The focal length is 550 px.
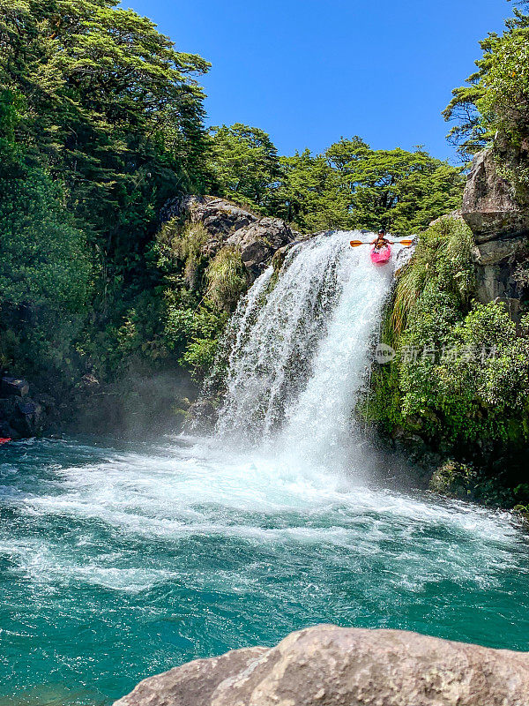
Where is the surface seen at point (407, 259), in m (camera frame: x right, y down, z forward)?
(3.45, -2.24, 13.25)

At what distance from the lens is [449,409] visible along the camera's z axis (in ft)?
38.1

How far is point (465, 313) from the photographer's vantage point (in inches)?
458

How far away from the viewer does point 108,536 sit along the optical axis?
25.4 ft

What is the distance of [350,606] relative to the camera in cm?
619

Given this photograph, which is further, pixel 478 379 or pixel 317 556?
pixel 478 379

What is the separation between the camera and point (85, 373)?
56.2ft

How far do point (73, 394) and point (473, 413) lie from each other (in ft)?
37.8

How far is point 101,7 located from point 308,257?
44.7ft

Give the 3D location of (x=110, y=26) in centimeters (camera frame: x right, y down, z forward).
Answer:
(-573, -1216, 2048)

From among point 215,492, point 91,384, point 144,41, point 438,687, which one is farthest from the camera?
point 144,41

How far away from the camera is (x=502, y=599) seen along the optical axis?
6.70 metres

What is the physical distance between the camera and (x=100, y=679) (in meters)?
4.61

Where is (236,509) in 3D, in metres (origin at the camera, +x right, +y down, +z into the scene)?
(-0.47, 2.66, 9.36)

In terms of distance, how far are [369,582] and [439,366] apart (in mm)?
5782

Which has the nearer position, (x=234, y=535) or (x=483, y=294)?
(x=234, y=535)

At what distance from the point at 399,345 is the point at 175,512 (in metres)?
6.38

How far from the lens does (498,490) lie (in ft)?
37.2

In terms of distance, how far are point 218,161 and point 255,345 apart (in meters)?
13.9

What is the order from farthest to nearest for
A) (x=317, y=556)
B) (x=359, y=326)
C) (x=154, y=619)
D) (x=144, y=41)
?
(x=144, y=41) > (x=359, y=326) > (x=317, y=556) > (x=154, y=619)

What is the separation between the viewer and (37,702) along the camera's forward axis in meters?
4.23

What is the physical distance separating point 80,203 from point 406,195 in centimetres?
1487

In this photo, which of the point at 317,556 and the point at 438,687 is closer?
the point at 438,687
